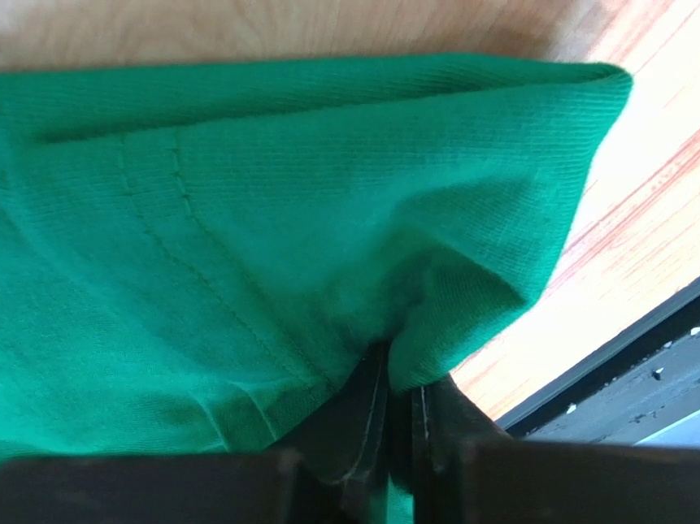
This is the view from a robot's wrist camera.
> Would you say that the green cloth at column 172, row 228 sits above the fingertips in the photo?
Yes.
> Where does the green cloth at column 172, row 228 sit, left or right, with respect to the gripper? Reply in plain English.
My answer: left.
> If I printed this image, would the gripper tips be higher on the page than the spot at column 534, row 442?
Yes.
